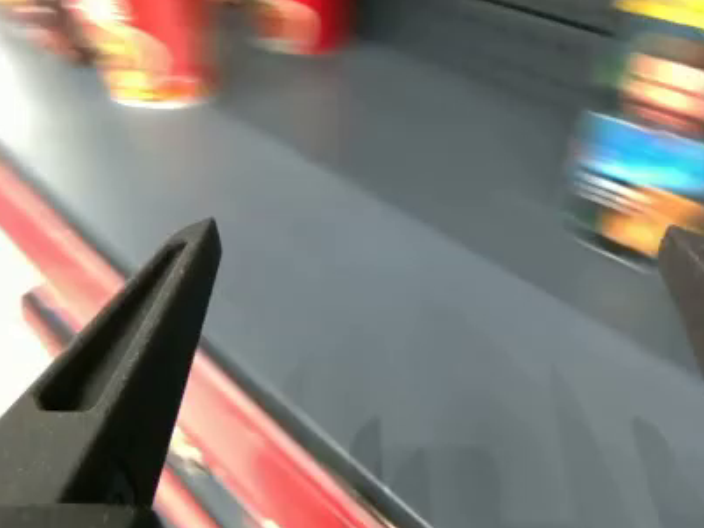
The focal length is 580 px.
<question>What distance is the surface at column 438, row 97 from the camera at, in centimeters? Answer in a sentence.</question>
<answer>Seen from the camera, the surface at column 438, row 97 lies at a depth of 41.2 centimeters.</answer>
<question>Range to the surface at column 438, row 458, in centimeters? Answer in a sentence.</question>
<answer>From the viewpoint of this photo, the surface at column 438, row 458 is 20.4 centimeters away.</answer>
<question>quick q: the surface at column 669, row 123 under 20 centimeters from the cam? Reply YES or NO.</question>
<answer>NO</answer>
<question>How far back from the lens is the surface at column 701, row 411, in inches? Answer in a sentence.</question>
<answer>Seen from the camera, the surface at column 701, row 411 lies at a depth of 8.5 inches.</answer>
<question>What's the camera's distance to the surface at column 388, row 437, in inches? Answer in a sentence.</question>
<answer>Relative to the camera, the surface at column 388, row 437 sits at a depth of 8.3 inches.</answer>
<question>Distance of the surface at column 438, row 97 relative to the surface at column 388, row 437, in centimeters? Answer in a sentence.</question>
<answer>The vector from the surface at column 388, row 437 to the surface at column 438, row 97 has a length of 27.8 centimeters.</answer>
